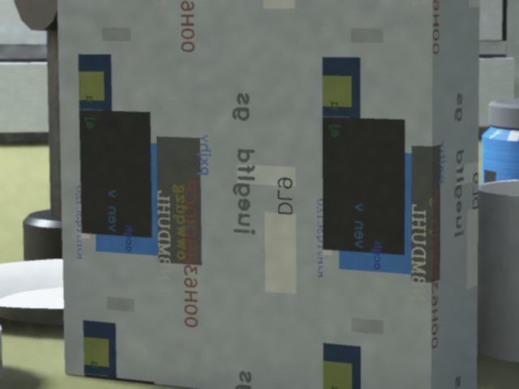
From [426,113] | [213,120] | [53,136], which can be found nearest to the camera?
[426,113]

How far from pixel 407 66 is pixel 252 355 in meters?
0.156

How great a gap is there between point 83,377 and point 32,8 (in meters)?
0.394

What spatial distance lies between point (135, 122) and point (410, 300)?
16.0 centimetres

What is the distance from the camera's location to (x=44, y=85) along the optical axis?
2136mm

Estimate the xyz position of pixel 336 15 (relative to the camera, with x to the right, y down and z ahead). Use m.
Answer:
(0.034, -0.079, 0.773)

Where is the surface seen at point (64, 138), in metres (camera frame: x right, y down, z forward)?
(-0.094, -0.027, 0.847)

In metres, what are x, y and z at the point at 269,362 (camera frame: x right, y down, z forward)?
(0.005, 0.078, 0.807)

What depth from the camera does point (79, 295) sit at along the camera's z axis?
0.853 m

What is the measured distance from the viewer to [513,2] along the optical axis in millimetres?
2251

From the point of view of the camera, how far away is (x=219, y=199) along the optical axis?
81.1 centimetres

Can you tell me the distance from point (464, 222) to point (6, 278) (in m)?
0.386

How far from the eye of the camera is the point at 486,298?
89.7 centimetres

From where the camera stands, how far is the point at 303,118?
30.95 inches

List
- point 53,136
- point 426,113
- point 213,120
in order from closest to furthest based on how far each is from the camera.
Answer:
point 426,113
point 213,120
point 53,136

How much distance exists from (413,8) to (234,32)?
88 millimetres

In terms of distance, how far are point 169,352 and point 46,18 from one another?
397 millimetres

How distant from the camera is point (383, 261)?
2.544ft

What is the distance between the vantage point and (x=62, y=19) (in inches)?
33.08

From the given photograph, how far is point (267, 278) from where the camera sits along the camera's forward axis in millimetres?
803

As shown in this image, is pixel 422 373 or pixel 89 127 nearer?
pixel 422 373

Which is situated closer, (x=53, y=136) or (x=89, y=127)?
(x=89, y=127)
